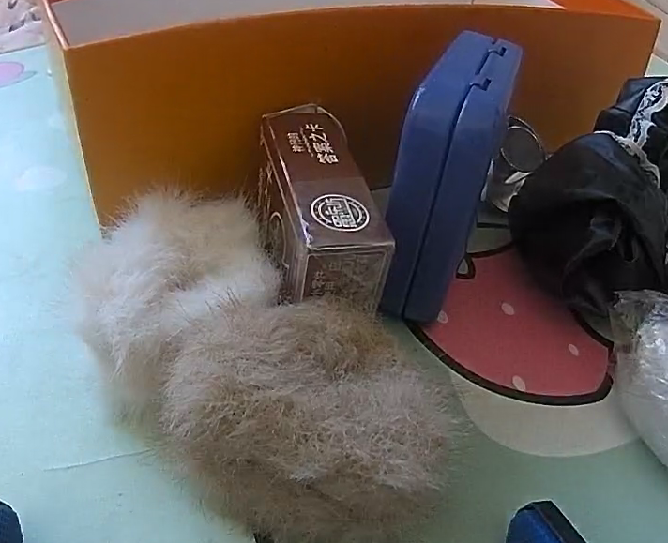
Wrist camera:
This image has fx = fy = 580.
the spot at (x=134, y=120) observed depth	141 millimeters
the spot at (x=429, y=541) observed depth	110 millimeters
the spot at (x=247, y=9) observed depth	253 millimeters
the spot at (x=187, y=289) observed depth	117 millimeters
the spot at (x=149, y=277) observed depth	118 millimeters
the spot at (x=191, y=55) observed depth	135 millimeters
